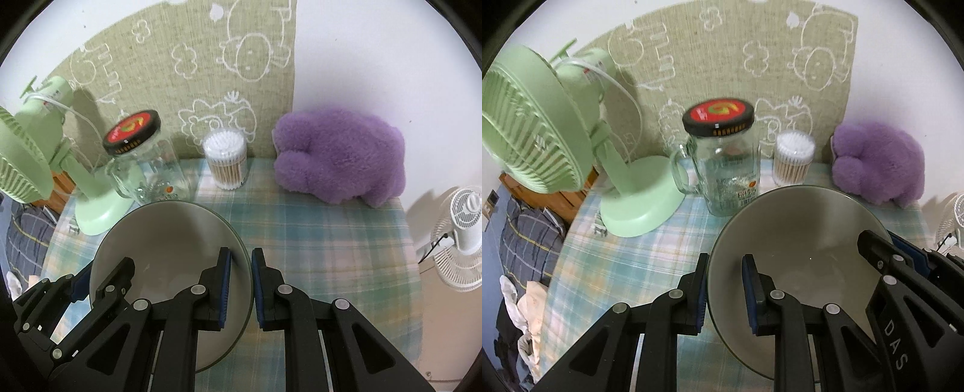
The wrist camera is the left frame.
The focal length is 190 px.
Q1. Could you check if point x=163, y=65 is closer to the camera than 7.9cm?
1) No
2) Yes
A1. 1) No

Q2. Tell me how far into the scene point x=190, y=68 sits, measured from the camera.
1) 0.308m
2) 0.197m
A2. 2) 0.197m

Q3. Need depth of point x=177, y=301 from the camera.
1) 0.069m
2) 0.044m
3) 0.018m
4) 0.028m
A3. 1) 0.069m

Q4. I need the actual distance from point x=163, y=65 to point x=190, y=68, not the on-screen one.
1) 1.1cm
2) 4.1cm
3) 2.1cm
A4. 2) 4.1cm

